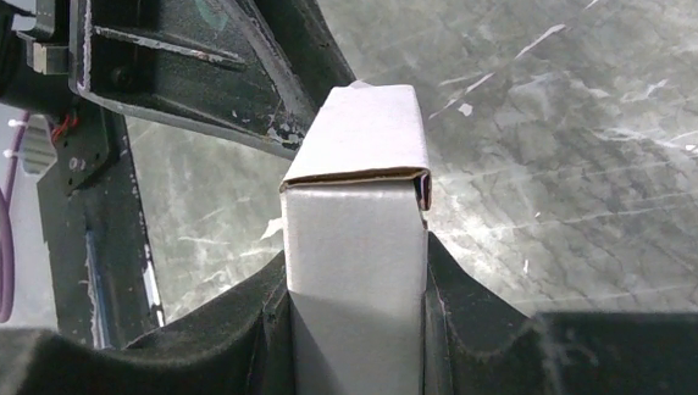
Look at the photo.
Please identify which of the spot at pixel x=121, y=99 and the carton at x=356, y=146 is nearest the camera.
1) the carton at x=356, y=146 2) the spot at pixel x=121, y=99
1) the carton at x=356, y=146
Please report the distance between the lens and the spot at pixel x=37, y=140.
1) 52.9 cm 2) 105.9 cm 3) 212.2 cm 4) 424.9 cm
1) 52.9 cm
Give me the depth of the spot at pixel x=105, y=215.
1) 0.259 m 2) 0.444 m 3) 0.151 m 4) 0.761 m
2) 0.444 m
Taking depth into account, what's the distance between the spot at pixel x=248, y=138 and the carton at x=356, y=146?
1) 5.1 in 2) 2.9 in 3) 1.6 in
2) 2.9 in
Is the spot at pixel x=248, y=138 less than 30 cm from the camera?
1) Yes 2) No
1) Yes
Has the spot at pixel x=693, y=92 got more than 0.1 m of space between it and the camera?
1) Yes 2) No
1) Yes
